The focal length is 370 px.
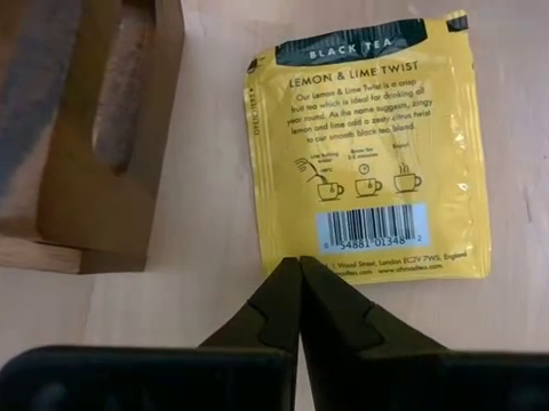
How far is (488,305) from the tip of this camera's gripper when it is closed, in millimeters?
59

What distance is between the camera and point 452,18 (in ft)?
0.344

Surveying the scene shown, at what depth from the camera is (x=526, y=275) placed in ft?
0.382

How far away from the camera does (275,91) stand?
0.345 ft

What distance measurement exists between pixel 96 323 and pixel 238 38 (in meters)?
0.095

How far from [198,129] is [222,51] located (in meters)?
0.028

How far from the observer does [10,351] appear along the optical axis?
0.095 meters

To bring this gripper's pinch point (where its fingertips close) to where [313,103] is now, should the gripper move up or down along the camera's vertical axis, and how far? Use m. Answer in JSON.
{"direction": "up", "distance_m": 0.049}

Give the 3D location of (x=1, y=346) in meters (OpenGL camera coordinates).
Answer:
(-0.073, -0.038, -0.095)

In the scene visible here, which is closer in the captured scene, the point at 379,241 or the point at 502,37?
the point at 379,241

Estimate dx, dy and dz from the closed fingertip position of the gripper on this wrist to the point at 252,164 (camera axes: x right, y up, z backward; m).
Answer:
(-0.013, 0.032, 0.004)

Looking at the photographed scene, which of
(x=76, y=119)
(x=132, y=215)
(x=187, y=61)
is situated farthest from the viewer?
(x=187, y=61)

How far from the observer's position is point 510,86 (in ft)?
0.414

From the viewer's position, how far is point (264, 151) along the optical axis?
104mm

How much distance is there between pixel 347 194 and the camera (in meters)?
0.101

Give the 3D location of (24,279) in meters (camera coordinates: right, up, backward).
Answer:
(-0.069, -0.020, -0.099)

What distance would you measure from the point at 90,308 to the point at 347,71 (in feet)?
0.315

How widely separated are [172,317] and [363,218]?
58 millimetres

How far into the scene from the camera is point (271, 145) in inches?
4.09

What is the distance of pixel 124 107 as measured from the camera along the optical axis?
0.257ft

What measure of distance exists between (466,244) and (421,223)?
1.4 centimetres

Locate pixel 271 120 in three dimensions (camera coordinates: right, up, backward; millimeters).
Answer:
(-1, 24, -104)

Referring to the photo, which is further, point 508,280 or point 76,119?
point 508,280

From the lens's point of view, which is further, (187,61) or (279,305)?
(187,61)

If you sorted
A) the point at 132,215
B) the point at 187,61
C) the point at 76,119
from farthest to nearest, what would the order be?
1. the point at 187,61
2. the point at 132,215
3. the point at 76,119

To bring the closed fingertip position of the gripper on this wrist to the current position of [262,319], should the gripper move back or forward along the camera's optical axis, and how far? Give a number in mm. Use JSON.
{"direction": "back", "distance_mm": 42}
